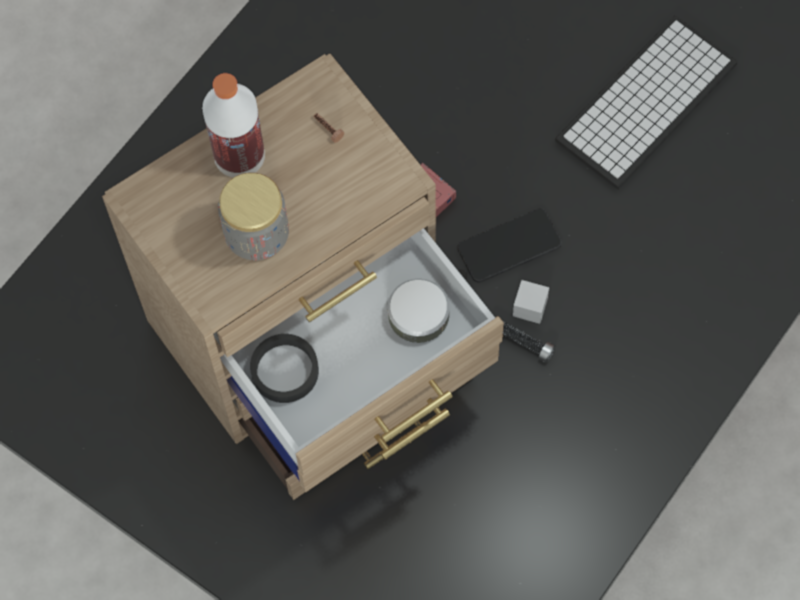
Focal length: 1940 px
What's the camera depth reading for the jar at 253,216?
Options: 1.13 m | 2.45 m
2.45 m
Farther one, the can at 418,310 or point 277,77?
Options: point 277,77 | the can at 418,310
point 277,77
Give the depth of point 338,207 relative to the camera.
Options: 4.77 m | 2.56 m
2.56 m
Check whether point 381,105 lies at a greater depth than the bolt at 334,133.
Options: Yes | No
Yes
If I'm looking through this camera, how far away is point 310,177?
Options: 1.24 m | 2.58 m
2.58 m
Depth of point 759,160 from the viewer?
Options: 3.06 m | 13.25 m | 6.37 m
3.06 m
